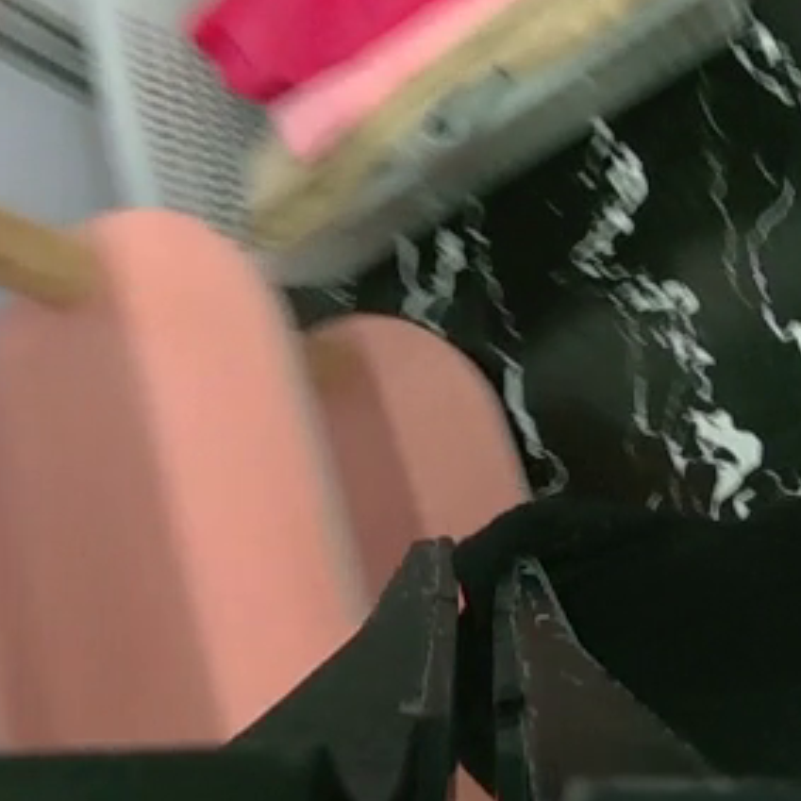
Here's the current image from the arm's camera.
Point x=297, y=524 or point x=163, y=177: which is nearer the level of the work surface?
point x=163, y=177
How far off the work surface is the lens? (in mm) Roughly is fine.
490 millimetres
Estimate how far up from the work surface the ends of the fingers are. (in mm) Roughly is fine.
359 millimetres
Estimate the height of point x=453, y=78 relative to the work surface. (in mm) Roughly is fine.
121 millimetres
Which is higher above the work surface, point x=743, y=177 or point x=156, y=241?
point x=156, y=241
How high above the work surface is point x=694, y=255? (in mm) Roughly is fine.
0 millimetres
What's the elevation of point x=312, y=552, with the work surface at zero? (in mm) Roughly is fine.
184 millimetres
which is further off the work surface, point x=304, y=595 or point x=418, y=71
point x=304, y=595
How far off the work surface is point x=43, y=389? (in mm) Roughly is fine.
196 millimetres
